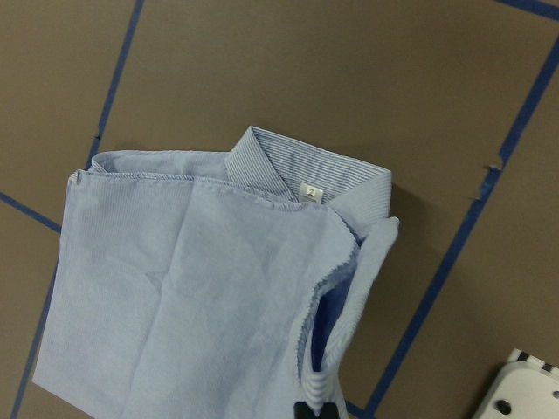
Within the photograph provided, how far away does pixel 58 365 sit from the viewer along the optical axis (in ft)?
1.660

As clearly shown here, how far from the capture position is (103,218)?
459 millimetres

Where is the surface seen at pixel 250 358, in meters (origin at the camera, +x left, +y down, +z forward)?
(0.031, 0.155, 0.416)

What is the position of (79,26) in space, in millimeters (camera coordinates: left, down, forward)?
(231, -209, 462)

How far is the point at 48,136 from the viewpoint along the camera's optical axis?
484 millimetres

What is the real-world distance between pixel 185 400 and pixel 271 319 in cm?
13.5

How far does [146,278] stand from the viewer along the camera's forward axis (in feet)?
1.485

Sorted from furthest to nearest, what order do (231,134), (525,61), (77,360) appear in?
1. (77,360)
2. (231,134)
3. (525,61)

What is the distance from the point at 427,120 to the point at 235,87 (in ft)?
0.622

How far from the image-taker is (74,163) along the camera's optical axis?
18.66 inches

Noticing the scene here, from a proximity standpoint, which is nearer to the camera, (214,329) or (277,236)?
(277,236)

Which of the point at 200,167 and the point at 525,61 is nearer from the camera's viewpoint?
the point at 525,61

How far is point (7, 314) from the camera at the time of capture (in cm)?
53.1

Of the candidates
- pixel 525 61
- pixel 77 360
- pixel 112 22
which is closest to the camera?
pixel 525 61

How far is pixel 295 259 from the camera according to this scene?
0.396 meters

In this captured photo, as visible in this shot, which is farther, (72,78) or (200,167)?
(72,78)

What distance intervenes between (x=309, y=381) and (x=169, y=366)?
326 millimetres

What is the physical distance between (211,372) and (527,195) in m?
0.347

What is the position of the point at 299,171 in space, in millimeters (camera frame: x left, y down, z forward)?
(-18, -35, 389)

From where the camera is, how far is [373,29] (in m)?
0.367

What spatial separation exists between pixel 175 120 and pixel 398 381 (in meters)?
0.346

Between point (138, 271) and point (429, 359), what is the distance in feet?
1.040

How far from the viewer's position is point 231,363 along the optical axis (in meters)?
0.422
